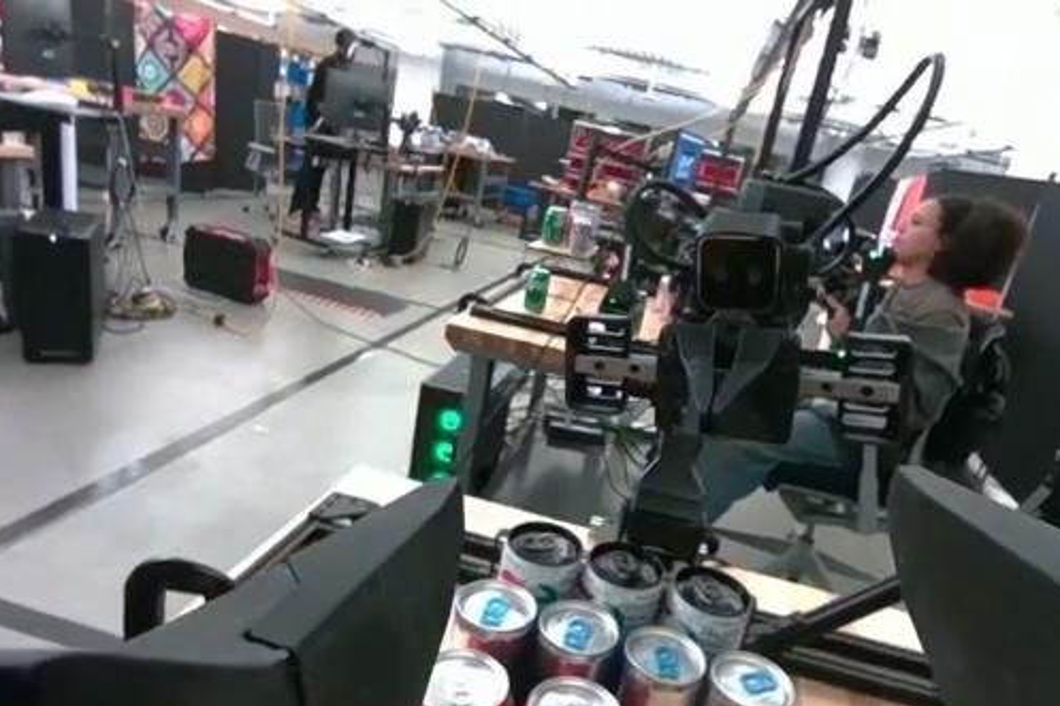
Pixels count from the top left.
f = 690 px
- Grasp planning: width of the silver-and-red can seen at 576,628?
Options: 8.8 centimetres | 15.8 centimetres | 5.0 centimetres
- 5.0 centimetres
